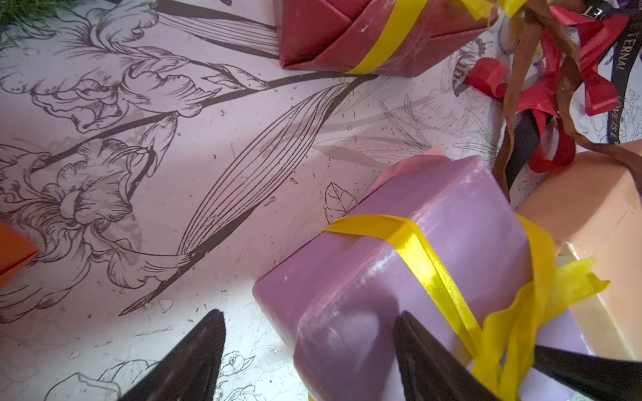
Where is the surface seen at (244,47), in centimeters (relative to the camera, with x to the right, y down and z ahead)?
(-5.0, -10.6, 17.1)

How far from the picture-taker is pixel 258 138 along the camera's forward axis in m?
0.166

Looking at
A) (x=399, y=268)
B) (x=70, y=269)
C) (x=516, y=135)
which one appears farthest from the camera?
(x=516, y=135)

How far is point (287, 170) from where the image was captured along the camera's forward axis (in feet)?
0.557

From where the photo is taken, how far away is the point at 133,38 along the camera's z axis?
0.149 metres

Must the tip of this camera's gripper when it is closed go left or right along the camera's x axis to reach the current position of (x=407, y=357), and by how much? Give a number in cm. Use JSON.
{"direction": "right", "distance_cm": 3.6}

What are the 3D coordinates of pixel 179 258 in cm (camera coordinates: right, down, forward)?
(-8.3, 3.7, 14.2)

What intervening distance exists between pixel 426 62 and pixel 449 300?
172 millimetres

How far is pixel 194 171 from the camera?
0.151 m

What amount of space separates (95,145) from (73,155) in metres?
0.012

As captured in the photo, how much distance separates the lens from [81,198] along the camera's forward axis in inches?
5.18

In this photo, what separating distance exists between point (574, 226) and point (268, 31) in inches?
10.84

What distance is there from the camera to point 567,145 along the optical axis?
0.795 ft

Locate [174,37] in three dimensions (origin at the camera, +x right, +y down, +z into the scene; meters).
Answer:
(-0.095, -0.105, 0.157)

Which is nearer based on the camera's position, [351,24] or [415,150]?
[351,24]

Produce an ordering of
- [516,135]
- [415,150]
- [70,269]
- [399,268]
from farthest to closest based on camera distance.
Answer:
[516,135] > [415,150] > [70,269] > [399,268]

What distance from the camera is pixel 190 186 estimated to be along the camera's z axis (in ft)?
0.489

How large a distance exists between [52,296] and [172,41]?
0.163 m

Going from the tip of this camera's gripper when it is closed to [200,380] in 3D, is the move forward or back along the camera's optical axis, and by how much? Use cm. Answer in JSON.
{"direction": "back", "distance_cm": 1.8}

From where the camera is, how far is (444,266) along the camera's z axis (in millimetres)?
101

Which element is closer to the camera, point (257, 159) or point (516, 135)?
point (257, 159)

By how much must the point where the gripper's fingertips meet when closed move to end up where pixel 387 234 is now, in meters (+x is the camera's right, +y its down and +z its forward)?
(0.036, -0.034, 0.009)

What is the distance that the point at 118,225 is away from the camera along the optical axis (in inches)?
5.33

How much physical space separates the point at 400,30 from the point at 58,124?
0.710 ft

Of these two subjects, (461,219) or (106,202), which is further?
(106,202)

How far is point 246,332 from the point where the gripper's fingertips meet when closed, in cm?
7.5

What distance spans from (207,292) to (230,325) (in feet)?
0.084
